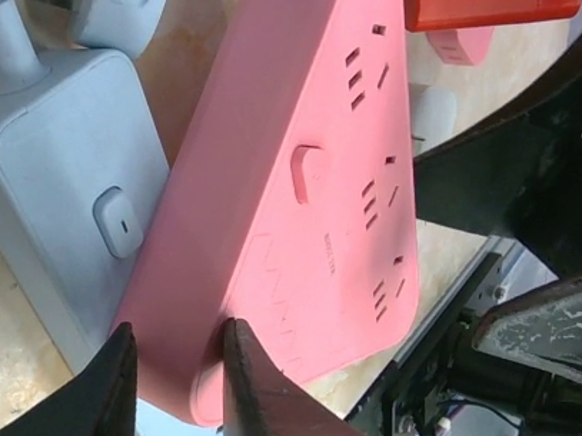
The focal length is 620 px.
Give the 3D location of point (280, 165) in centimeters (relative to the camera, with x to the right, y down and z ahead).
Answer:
(-0.3, -1.2, 14.8)

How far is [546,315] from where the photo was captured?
0.185 meters

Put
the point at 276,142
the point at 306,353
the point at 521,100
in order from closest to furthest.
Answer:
the point at 276,142 < the point at 306,353 < the point at 521,100

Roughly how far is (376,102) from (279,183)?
0.048 m

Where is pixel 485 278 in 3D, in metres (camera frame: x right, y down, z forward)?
(0.152, 0.049, 0.527)

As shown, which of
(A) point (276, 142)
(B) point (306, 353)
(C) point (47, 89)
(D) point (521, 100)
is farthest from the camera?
(D) point (521, 100)

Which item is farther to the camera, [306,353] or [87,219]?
[306,353]

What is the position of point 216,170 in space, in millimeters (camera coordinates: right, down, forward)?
(-18, -11, 149)

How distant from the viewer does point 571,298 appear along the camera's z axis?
0.603 feet

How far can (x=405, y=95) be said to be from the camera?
0.647 ft

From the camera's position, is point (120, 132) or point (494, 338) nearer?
point (120, 132)

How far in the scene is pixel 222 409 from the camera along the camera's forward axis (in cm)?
15.1

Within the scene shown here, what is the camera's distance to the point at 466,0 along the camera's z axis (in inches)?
9.35

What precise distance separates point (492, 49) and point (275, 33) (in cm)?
31.9

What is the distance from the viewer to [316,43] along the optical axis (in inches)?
5.90

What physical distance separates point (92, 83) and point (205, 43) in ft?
0.249

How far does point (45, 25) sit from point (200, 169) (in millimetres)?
53

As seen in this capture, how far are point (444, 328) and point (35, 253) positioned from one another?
0.389m

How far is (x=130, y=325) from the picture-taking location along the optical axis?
0.140 m

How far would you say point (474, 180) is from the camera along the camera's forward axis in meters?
0.271

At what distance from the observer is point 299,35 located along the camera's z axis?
0.496 ft

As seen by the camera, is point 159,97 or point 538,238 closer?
point 159,97

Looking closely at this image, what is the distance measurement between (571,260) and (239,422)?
0.202 metres
